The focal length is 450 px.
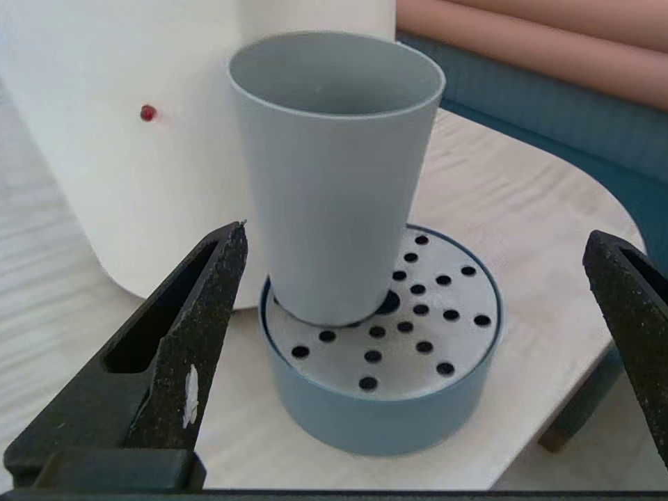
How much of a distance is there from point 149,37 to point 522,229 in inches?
10.67

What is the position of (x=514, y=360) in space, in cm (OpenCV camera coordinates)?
(10.2, 6.3, 24.6)

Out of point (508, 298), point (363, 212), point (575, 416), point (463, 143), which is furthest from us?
point (575, 416)

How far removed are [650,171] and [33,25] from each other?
1064 millimetres

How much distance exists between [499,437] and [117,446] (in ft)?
0.641

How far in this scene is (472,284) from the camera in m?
0.227

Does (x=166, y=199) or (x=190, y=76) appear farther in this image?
(x=166, y=199)

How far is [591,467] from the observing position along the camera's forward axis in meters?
0.881

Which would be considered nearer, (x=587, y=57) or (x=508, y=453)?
(x=508, y=453)

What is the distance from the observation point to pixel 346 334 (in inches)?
8.21

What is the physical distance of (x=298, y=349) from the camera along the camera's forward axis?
0.204 m

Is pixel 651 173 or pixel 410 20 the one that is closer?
pixel 651 173

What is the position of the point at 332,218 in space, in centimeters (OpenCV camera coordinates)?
(-0.1, -1.1, 16.4)

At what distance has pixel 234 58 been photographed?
0.163 m

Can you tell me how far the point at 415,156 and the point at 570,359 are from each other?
166mm

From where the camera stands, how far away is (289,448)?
21.6 centimetres

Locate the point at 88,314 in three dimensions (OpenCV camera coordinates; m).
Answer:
(-0.152, 0.040, 0.294)

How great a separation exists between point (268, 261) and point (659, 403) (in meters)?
0.160

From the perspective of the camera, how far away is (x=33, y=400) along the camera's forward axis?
24.5cm

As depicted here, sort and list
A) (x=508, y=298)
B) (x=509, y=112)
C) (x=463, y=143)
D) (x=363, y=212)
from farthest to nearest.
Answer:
(x=509, y=112), (x=463, y=143), (x=508, y=298), (x=363, y=212)

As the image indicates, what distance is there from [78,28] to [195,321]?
0.144 metres

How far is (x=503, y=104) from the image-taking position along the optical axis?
108.4 cm

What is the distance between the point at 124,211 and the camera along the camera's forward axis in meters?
0.237
